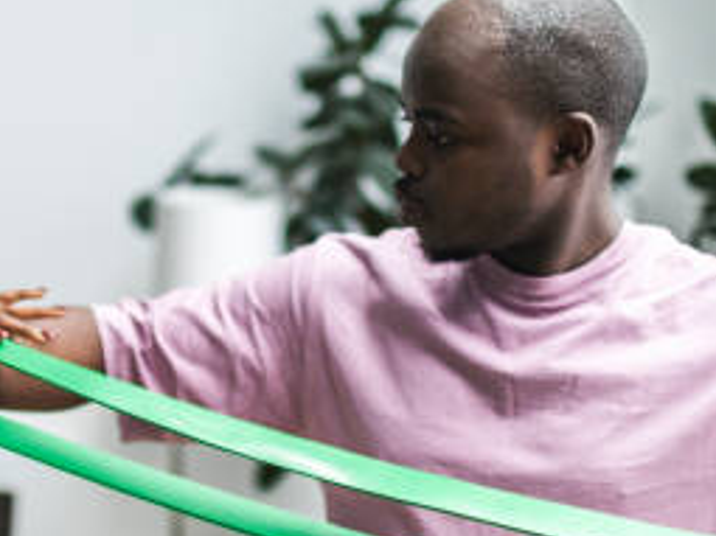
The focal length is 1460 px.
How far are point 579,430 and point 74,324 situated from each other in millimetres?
506

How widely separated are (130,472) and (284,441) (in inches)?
6.2

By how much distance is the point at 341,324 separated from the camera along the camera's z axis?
4.55ft

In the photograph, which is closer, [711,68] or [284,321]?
[284,321]

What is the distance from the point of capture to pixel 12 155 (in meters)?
3.89

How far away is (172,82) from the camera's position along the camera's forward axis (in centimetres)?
401

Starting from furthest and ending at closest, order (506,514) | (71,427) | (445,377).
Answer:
(71,427) → (445,377) → (506,514)

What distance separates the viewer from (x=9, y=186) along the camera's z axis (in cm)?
390

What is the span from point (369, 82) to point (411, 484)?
2.64 metres

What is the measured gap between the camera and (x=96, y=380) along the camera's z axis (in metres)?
1.30

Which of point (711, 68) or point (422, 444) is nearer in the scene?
point (422, 444)

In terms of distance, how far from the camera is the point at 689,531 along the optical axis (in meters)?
1.23

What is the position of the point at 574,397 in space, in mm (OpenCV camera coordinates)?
(188, 113, 1286)

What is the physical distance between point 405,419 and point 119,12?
2845mm

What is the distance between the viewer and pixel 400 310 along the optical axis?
137 cm

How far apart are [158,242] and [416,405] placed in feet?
7.46

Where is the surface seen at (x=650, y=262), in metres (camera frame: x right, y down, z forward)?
(0.26, 0.00, 1.35)

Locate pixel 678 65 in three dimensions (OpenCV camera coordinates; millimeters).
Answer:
(880, -557, 4128)

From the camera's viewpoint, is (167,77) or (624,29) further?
(167,77)

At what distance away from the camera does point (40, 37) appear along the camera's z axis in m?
3.90

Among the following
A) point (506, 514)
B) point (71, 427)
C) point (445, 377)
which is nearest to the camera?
point (506, 514)

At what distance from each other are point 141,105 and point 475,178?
9.21ft

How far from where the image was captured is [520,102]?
129 centimetres
